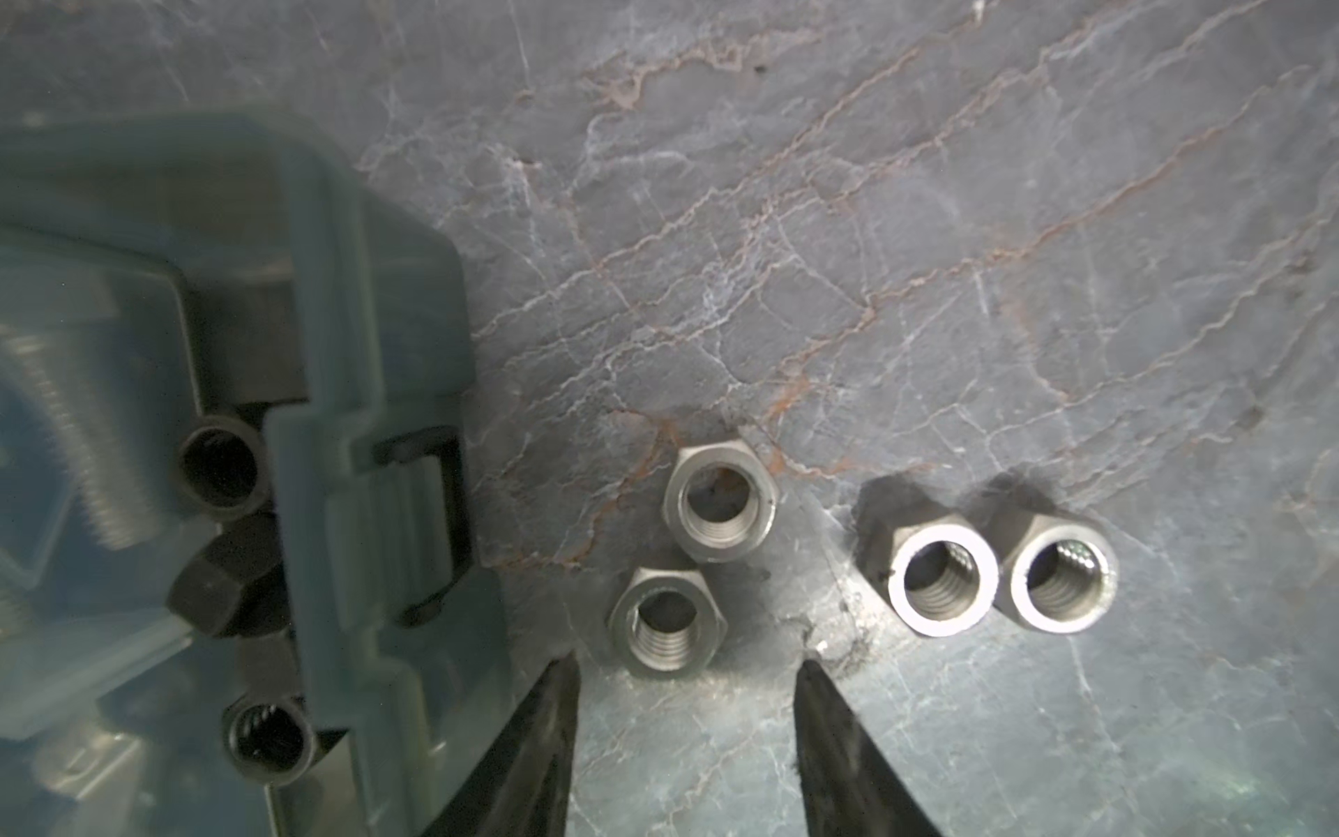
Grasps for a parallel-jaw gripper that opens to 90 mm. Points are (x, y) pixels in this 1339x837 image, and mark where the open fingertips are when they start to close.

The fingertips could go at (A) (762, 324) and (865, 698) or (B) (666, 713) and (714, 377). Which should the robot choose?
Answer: B

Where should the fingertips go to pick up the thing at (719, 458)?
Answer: [[642, 704], [742, 388]]

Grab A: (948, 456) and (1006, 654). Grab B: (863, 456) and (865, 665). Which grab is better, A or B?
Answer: A

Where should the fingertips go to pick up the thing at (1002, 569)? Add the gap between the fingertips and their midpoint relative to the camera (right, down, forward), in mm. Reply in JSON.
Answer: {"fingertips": [[971, 663], [982, 454]], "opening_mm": 47, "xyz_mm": [67, 32, 108]}

